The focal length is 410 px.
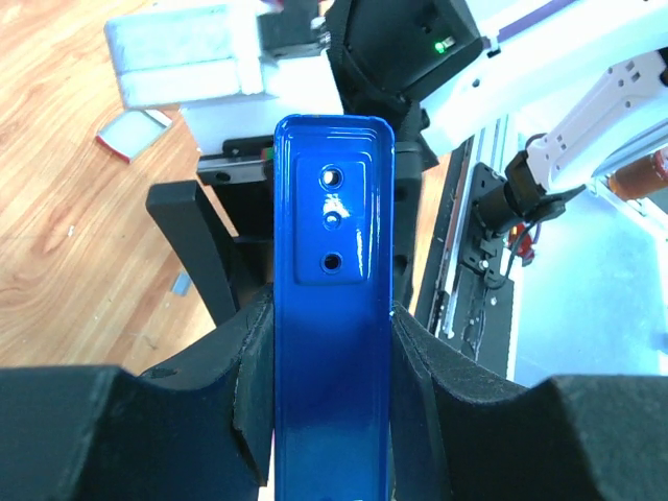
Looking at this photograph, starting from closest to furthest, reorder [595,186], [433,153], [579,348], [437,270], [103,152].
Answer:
[433,153] → [103,152] → [437,270] → [579,348] → [595,186]

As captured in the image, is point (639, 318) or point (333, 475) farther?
point (639, 318)

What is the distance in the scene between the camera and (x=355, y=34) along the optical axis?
195mm

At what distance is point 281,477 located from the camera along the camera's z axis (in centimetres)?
12.3

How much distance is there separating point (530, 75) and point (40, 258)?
39.0cm

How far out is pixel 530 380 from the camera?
0.541m

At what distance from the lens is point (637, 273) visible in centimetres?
77.9

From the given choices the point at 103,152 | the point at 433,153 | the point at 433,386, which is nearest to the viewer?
the point at 433,386

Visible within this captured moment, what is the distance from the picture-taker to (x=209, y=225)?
16.0 centimetres

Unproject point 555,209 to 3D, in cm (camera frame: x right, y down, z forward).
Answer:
(27.3, -5.7, 51.3)

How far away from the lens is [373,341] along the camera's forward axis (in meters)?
0.120

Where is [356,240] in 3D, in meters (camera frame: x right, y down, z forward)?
(0.004, -0.004, 0.115)

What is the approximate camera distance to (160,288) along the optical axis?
0.368 m

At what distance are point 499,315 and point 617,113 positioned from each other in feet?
0.955

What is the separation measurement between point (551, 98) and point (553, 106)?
0.056 feet

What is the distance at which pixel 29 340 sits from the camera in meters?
0.310

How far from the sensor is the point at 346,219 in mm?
114

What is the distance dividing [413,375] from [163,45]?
10.4cm

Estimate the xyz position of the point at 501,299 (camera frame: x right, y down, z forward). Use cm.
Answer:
(22.6, 6.3, 57.1)

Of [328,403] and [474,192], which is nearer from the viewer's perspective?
[328,403]

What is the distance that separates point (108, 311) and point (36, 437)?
356mm

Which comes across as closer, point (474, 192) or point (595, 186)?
point (474, 192)

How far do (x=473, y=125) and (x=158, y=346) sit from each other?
307 mm
